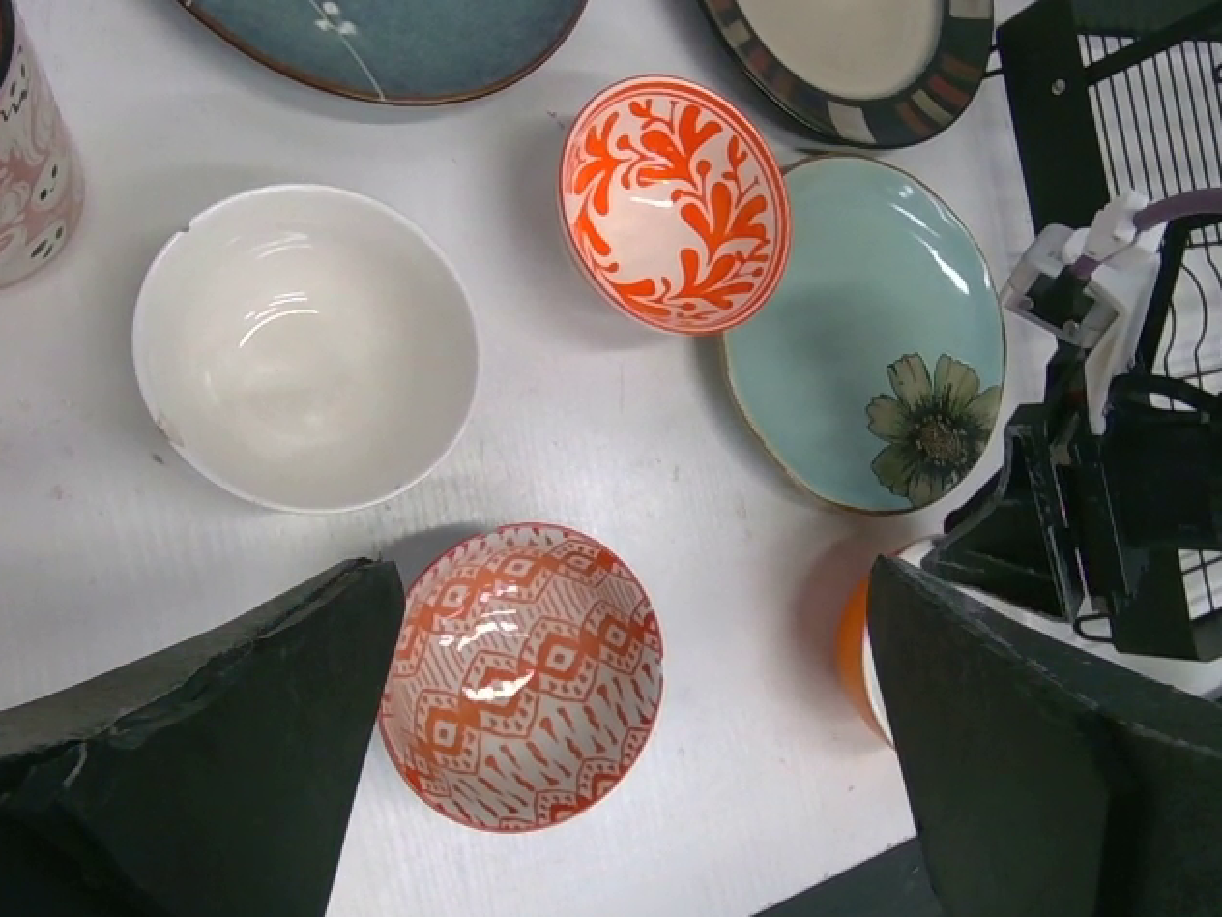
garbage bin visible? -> no
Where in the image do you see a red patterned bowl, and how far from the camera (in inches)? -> (526, 668), 14.4 inches
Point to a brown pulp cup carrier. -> I don't see any brown pulp cup carrier in this image.
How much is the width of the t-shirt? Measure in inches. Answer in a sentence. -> This photo doesn't show any t-shirt.
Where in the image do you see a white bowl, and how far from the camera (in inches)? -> (306, 349), 13.3 inches
